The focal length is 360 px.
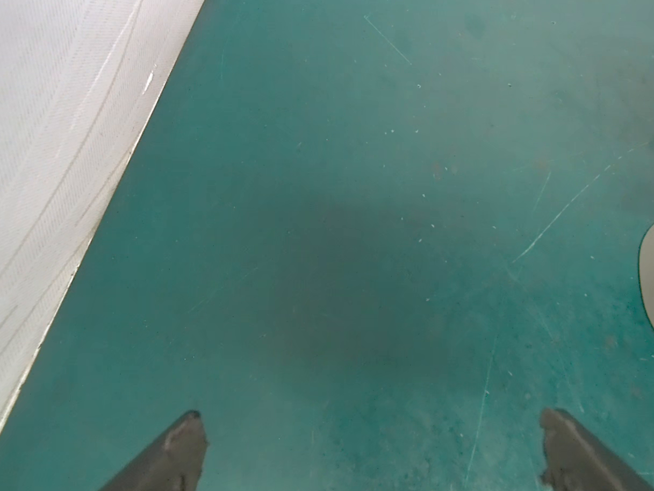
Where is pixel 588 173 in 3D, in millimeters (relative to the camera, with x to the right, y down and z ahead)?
(156, -40, 195)

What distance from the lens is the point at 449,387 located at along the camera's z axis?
6.98 inches

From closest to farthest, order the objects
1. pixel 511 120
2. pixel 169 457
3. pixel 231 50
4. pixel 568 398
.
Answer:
pixel 169 457, pixel 568 398, pixel 511 120, pixel 231 50

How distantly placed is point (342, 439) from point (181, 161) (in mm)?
182

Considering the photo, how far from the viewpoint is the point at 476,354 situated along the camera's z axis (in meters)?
0.179

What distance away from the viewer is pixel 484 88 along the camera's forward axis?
0.734ft

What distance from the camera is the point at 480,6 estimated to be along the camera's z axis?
9.60 inches

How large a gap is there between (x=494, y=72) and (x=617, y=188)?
10.3cm

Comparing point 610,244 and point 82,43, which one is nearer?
point 610,244

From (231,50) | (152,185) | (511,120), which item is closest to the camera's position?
(511,120)

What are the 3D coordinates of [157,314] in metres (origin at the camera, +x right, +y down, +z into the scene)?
(-0.092, 0.035, 0.216)

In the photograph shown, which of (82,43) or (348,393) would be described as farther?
(82,43)

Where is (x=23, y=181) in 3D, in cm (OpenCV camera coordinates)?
(-17.3, -3.5, 23.4)

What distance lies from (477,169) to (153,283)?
199 mm

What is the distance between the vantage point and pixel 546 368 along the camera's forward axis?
171 mm

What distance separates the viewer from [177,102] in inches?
10.20

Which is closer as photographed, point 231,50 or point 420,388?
point 420,388

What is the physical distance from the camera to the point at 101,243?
23.5 cm

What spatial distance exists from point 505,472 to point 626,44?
0.261 metres

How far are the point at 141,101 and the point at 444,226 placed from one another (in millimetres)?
236

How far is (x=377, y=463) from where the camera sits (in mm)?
174

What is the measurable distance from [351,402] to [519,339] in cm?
9.1

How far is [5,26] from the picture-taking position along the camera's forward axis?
0.672 ft
